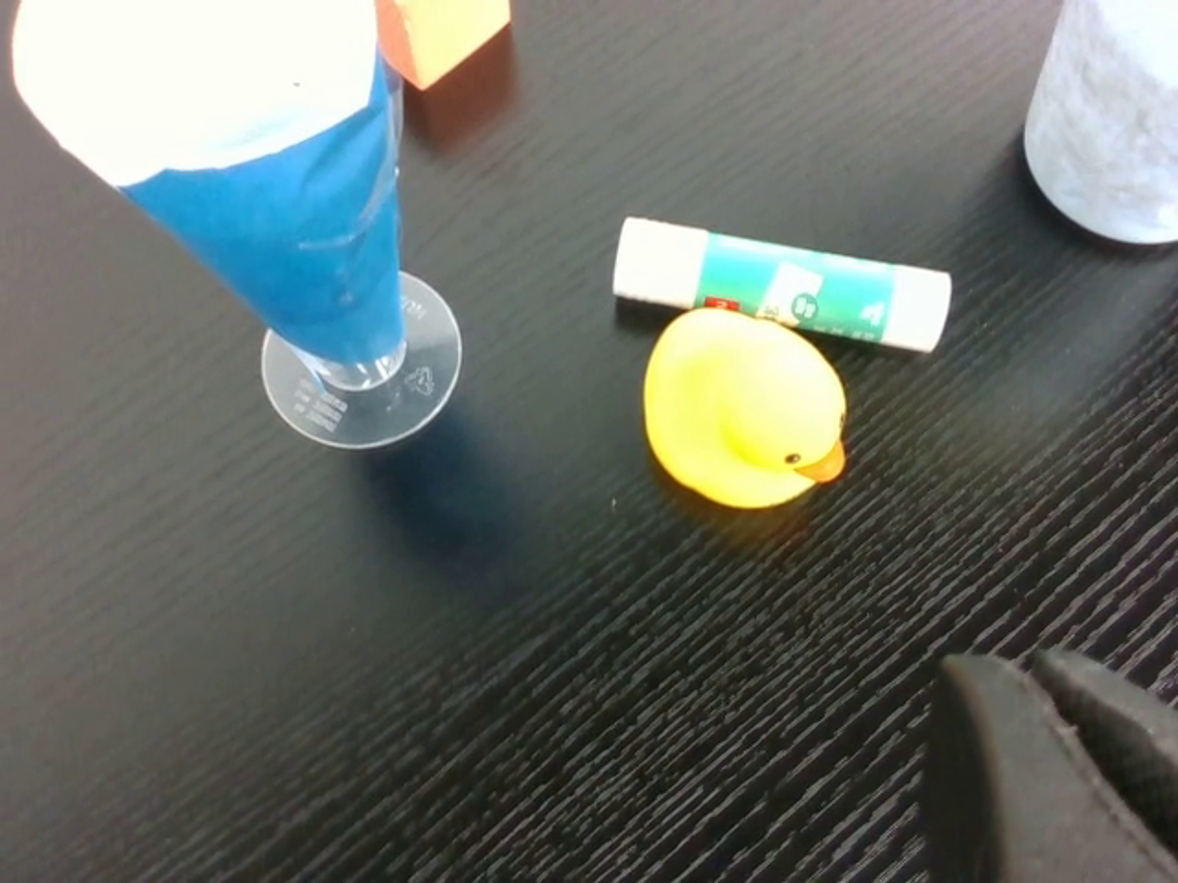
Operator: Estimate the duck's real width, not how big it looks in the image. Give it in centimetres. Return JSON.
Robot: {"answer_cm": 5.0}
